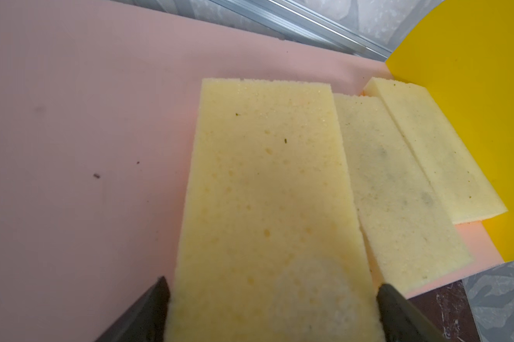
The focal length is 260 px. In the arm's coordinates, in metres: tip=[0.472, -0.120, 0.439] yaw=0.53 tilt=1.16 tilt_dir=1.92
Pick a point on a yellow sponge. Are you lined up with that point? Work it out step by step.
Yellow sponge: pixel (263, 182)
Spot straight below the gripper: (248, 311)
Offset right in the image ≈ -0.007 m (measured in the arm's xy plane; from this camera angle, the point appears right of the landing spot)
Offset up in the image ≈ 0.039 m
Image right, in the arm's axes = (cos(yaw), sin(yaw)) = (cos(0.53), sin(0.53)) = (0.863, 0.506)
Image up, in the arm's axes = (-sin(yaw), cos(yaw)) = (-0.506, 0.863)
Move = offset right * image right + offset up * image up = -0.007 * (0.863, 0.506) + 0.039 * (-0.506, 0.863) = (-0.026, 0.030) m
New position = tip + move = (0.472, -0.120) + (-0.026, 0.030) = (0.446, -0.090) m
Length of the move = sqrt((-0.026)^2 + 0.030^2) = 0.040 m
Lined up (within 0.02 m)? 0.040 >= 0.02, so no
